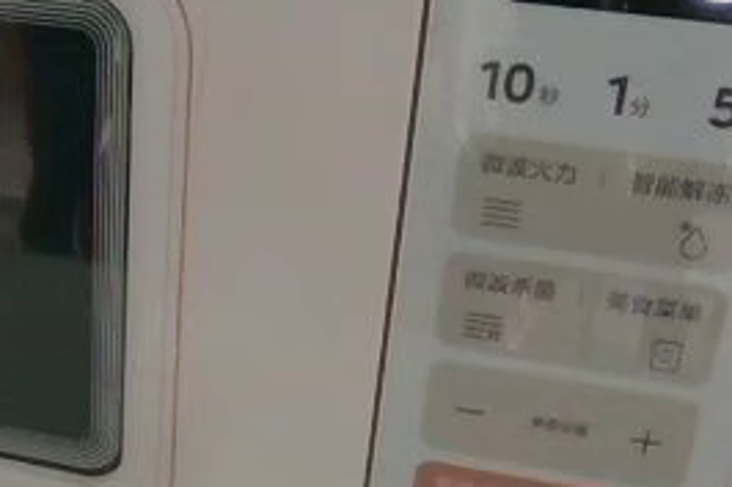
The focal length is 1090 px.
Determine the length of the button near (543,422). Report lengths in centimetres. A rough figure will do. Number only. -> 6
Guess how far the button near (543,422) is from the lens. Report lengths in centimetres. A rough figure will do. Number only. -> 24
